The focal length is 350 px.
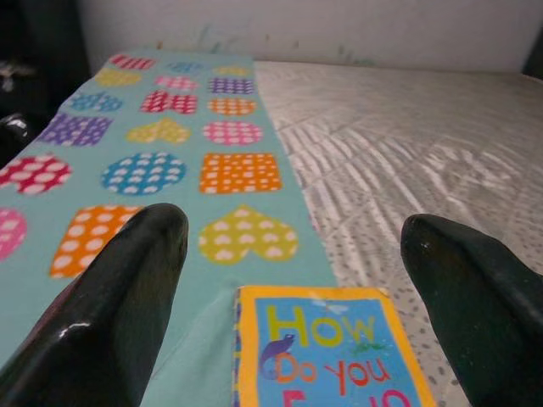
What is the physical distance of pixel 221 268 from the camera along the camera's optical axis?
398mm

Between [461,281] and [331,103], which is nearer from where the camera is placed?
[461,281]

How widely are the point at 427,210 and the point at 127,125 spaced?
596 mm

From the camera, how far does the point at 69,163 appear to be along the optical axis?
57.0 cm

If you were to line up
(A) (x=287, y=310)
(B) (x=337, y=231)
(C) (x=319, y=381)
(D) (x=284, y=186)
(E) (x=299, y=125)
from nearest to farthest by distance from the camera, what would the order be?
(C) (x=319, y=381) → (A) (x=287, y=310) → (B) (x=337, y=231) → (D) (x=284, y=186) → (E) (x=299, y=125)

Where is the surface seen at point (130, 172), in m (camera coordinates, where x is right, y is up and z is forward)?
(-0.237, 0.047, 0.561)

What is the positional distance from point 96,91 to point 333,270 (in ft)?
2.482

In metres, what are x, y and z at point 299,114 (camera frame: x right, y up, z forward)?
(0.060, 0.219, 0.864)

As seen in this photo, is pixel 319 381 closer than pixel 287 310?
Yes

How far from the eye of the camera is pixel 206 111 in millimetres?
812

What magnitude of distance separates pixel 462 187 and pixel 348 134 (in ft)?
0.882

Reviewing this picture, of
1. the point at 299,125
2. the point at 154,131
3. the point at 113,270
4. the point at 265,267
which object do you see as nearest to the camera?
the point at 113,270

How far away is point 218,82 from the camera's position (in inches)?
39.64

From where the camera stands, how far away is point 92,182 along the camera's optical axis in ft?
1.730

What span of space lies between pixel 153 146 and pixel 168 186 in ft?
0.491

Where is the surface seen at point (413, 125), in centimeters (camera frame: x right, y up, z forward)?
(34.6, 19.2, 86.2)

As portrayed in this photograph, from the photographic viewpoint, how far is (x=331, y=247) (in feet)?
1.477

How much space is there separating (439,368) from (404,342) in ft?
0.124

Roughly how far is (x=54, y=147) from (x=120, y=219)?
10.57 inches

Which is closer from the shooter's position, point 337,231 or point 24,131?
point 337,231

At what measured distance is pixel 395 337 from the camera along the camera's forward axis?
1.082 feet

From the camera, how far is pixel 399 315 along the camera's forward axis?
36.8 centimetres

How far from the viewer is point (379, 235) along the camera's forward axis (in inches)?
18.81
